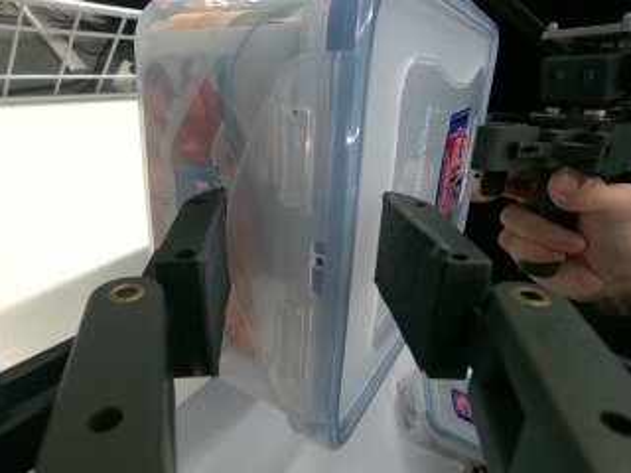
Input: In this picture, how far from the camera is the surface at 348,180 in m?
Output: 0.113 meters.
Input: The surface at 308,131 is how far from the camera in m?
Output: 0.110 meters.
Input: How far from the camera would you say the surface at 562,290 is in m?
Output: 0.314 meters.
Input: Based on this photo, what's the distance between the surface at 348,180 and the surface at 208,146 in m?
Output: 0.058 meters.
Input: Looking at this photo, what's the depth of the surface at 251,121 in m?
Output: 0.127 meters.
